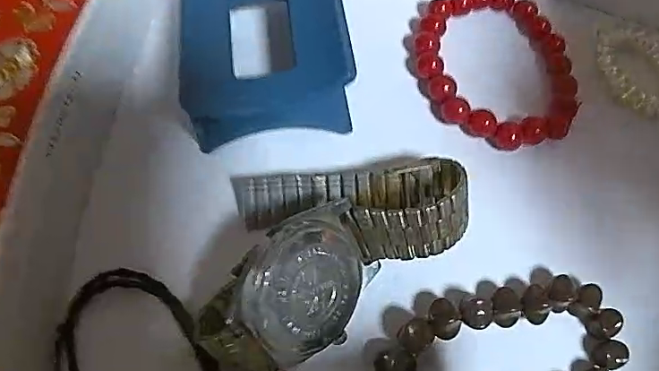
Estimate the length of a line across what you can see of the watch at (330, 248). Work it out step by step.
True span ≈ 4.6 cm
Edge pixels: (322, 173), (340, 340)
Span in the image = √((340 - 322)² + (340 - 173)²) = 168 px
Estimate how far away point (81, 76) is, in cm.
13.3
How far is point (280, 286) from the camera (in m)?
0.13
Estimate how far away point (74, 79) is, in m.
0.13
